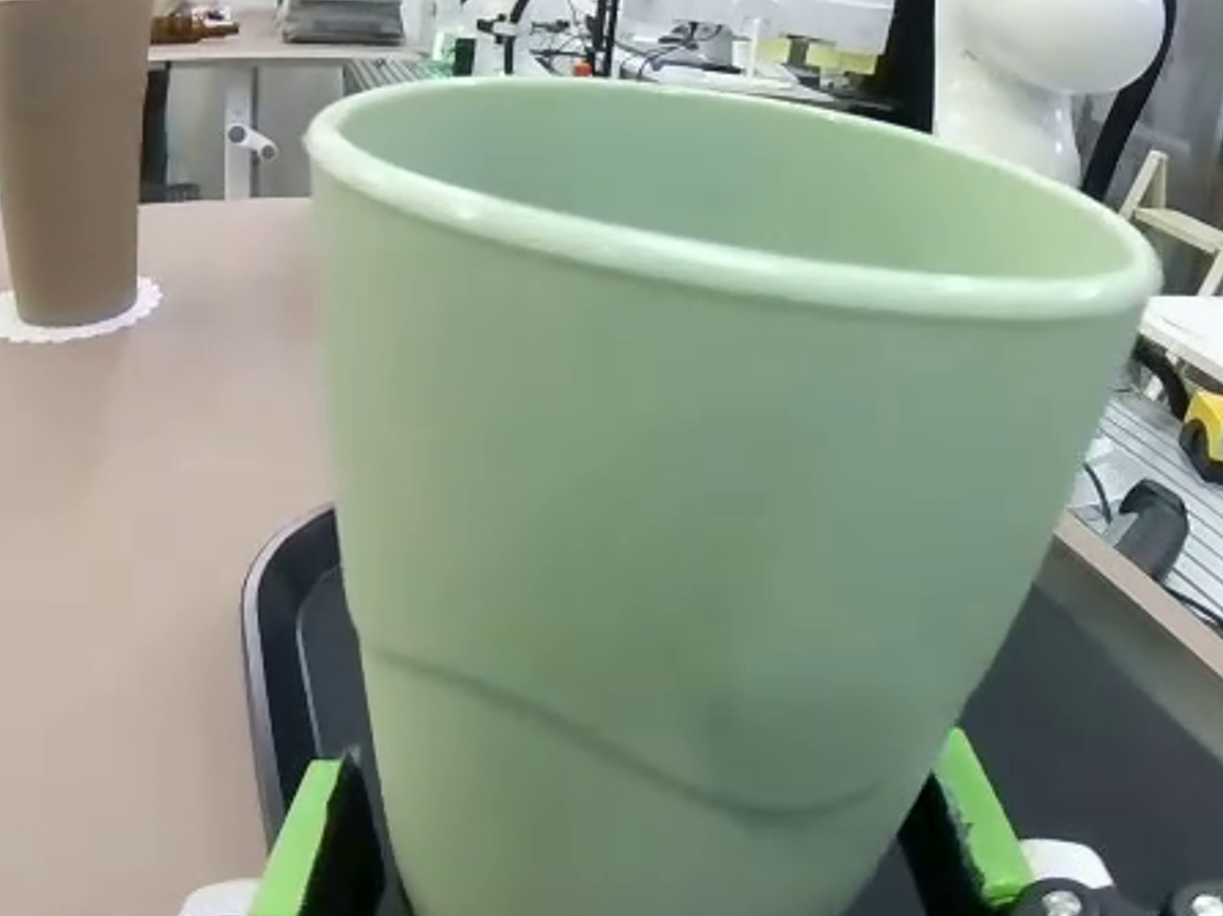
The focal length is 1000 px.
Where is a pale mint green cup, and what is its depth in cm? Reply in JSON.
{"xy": [717, 388], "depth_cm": 6.6}
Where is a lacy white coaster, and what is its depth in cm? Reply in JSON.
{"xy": [4, 319], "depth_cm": 41.1}
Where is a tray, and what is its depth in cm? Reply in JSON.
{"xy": [1092, 763], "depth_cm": 24.4}
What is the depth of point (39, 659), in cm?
22.9
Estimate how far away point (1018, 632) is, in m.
0.29
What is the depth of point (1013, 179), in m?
0.12
